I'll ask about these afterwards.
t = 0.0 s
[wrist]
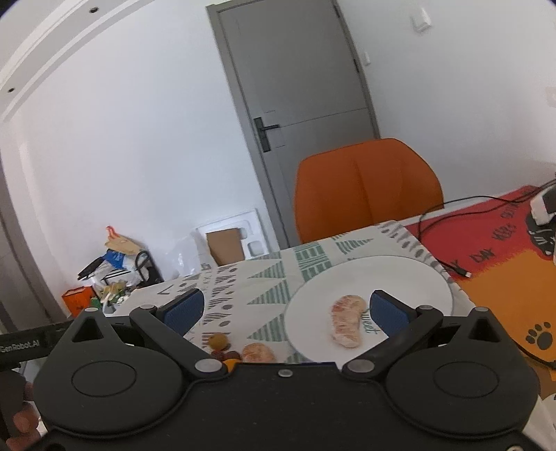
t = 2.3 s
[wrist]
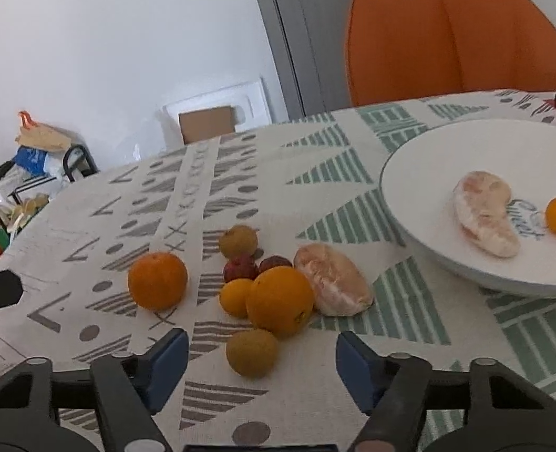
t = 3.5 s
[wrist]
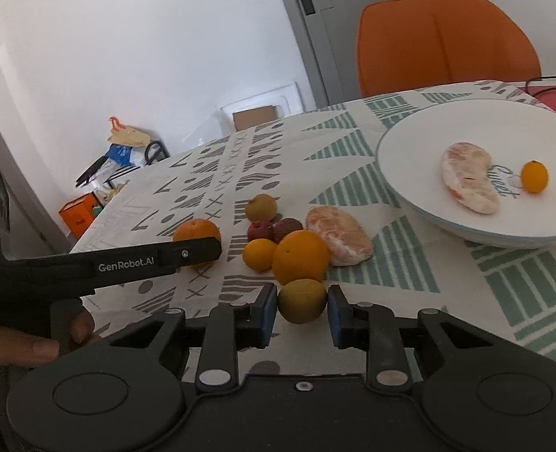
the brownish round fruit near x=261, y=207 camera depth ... 0.257 m
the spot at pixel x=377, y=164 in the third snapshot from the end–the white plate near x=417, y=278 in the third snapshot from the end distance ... 0.555 m
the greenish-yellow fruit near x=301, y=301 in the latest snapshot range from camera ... 0.125 m
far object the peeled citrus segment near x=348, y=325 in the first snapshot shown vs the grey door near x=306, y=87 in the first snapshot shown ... the grey door
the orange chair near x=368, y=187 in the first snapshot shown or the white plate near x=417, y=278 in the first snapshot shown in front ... the white plate
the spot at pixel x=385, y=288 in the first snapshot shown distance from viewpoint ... 0.336 m
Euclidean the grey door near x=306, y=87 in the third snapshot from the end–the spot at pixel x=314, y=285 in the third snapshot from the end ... 1.529 m
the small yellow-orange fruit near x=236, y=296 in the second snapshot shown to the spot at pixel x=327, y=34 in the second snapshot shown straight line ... 1.530 m
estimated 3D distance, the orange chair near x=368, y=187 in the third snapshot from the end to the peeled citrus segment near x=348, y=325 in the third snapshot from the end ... 0.595 m
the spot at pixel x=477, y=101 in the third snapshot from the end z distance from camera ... 0.622 m
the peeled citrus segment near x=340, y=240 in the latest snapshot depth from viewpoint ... 0.195 m
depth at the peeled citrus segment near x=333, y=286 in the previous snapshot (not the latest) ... 0.219 m
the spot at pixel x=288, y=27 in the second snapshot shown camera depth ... 1.476 m
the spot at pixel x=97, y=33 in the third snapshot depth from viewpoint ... 1.353 m
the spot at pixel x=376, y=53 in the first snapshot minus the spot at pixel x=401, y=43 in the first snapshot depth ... 0.299 m
